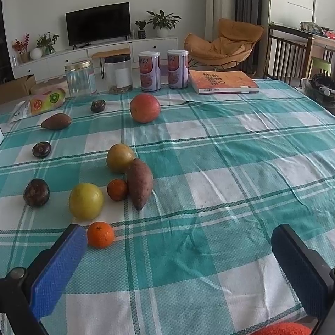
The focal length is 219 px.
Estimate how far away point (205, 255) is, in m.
0.244
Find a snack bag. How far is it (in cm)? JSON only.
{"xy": [40, 103], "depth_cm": 55.9}
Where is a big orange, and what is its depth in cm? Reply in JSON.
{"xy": [145, 107], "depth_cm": 45.7}
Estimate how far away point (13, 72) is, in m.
2.247
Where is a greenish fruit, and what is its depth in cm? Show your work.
Position in the image: (120, 158)
Opposite edges: (111, 171), (127, 145)
Apparent span = √((127 − 111)² + (171 − 145)²) = 31 px
Physical span ≈ 5.0 cm
Distance = focal length × physical span ÷ apparent span = 219 × 5.0 ÷ 31 = 35.3 cm
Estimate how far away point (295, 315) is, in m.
0.170
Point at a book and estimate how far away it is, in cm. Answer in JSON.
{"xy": [223, 82], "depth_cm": 64.5}
